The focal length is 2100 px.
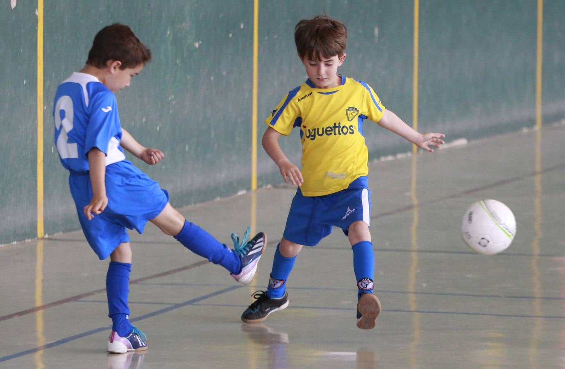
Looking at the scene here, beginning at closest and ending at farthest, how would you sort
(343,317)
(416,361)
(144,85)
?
(416,361) < (343,317) < (144,85)

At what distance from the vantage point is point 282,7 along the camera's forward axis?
64.0 ft

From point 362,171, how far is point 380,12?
1350 cm

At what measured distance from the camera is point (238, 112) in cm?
1848

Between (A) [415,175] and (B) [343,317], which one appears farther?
(A) [415,175]

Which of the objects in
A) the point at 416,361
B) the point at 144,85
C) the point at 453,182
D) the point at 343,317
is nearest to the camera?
the point at 416,361

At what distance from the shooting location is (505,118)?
93.8 ft

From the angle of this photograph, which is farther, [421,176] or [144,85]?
[421,176]

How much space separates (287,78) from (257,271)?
7980 mm

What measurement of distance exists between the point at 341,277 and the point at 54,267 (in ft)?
5.85

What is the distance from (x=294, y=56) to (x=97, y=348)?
37.8 feet

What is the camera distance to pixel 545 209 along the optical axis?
16.4 meters

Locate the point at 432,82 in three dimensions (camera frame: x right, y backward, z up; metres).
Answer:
(1.81, -25.31, 1.23)

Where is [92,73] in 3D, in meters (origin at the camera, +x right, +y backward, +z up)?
(-0.76, -8.41, 0.44)

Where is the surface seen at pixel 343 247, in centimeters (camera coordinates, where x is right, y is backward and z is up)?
(39, -1354, -40)

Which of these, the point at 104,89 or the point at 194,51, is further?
the point at 194,51

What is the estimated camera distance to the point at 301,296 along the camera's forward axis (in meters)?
10.7

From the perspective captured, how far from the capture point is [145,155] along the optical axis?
8.79 metres

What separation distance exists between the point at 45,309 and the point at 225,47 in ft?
26.7

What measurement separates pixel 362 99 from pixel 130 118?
6410 millimetres

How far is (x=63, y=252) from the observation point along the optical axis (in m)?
13.2

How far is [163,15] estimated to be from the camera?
16469 millimetres

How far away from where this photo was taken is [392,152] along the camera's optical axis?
23687 millimetres
